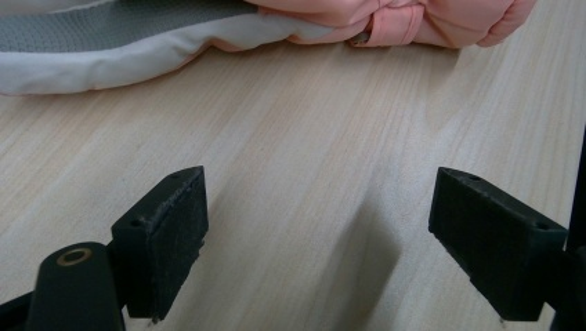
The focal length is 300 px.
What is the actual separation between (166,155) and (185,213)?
45mm

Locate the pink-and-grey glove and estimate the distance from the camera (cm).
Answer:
(208, 26), 11.9 cm

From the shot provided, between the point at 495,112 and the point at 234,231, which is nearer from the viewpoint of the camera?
the point at 234,231

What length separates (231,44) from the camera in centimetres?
12.6

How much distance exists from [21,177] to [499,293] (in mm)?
149

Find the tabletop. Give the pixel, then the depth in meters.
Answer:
(304,171), 0.119 meters

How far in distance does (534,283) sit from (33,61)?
6.23 inches

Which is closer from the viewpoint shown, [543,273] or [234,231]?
[543,273]

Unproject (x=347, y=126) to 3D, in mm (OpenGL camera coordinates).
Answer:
(24, 16, -127)

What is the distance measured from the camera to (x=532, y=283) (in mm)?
61

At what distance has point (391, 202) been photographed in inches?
4.70

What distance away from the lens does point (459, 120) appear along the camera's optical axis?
0.14m

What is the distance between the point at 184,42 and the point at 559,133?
175mm

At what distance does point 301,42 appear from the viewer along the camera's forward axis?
131 millimetres

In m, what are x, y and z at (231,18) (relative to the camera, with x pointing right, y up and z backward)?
(-0.024, 0.059, -0.120)

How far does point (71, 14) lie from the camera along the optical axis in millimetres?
118

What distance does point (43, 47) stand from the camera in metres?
0.11

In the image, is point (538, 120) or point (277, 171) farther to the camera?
point (538, 120)

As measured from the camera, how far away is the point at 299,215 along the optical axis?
4.45 inches
